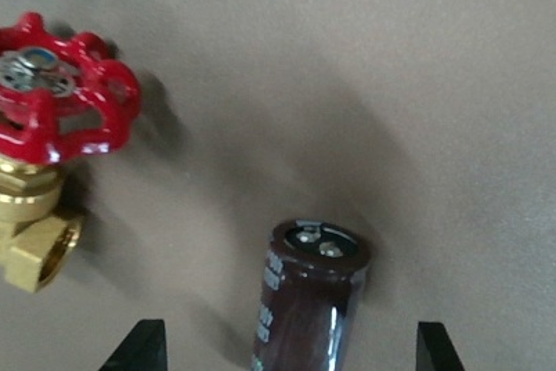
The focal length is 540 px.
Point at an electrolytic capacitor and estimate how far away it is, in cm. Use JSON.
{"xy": [306, 338], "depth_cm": 15.0}
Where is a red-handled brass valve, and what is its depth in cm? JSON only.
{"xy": [17, 137], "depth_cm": 11.6}
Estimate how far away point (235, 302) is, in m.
0.177
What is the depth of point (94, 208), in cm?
17.0
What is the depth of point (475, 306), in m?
0.175
